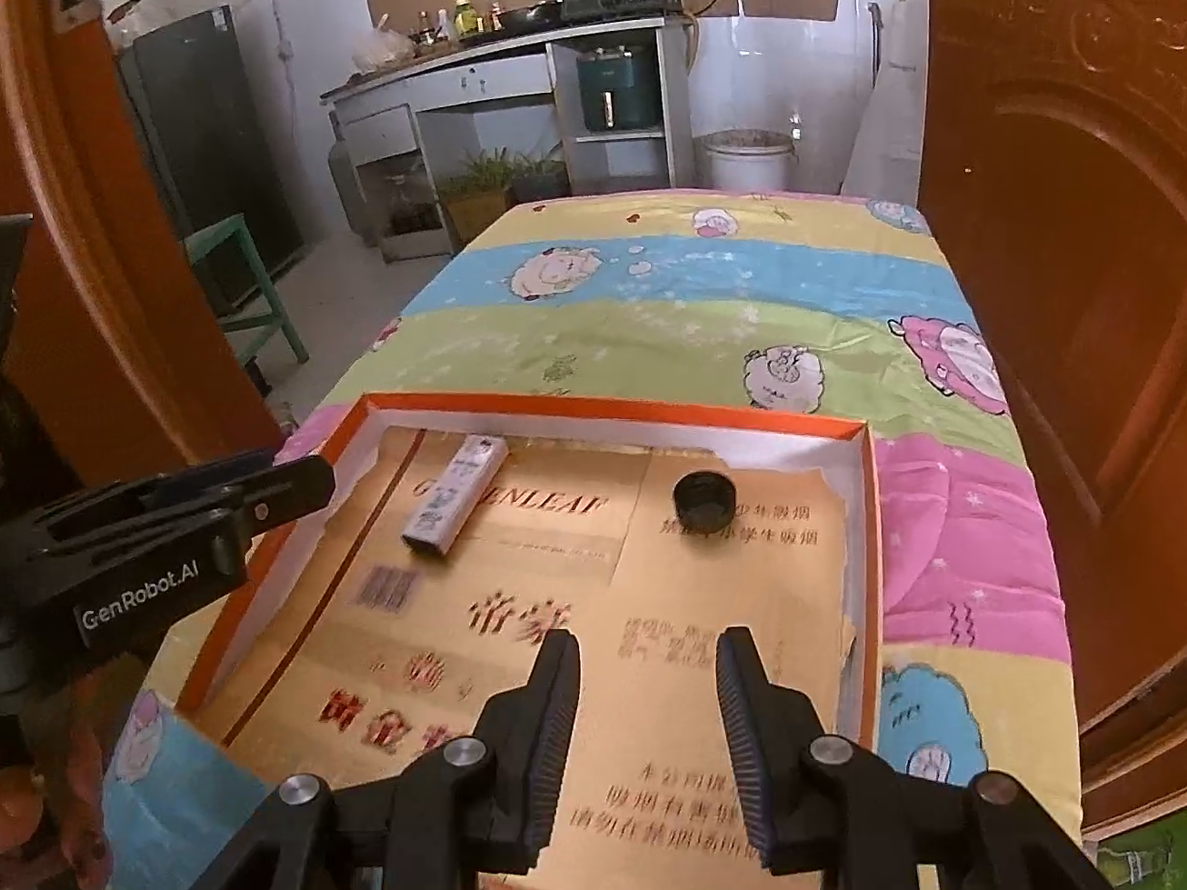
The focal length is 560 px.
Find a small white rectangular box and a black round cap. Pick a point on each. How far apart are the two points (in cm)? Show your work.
Small white rectangular box: pixel (456, 507), depth ~ 27.3 cm
Black round cap: pixel (704, 500), depth ~ 26.3 cm
Gap in the image plane ~ 12.5 cm
Depth gap = 27.3 - 26.3 = 1.0 cm
Straight-line distance = sqrt(gap in the image plane**2 + depth gap**2) = sqrt(12.5**2 + 1.0**2) = 12.5 cm
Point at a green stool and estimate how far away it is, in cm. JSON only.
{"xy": [266, 278], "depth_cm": 125.7}
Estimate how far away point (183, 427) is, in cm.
27.4
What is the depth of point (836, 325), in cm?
36.8
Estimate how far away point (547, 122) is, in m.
1.59
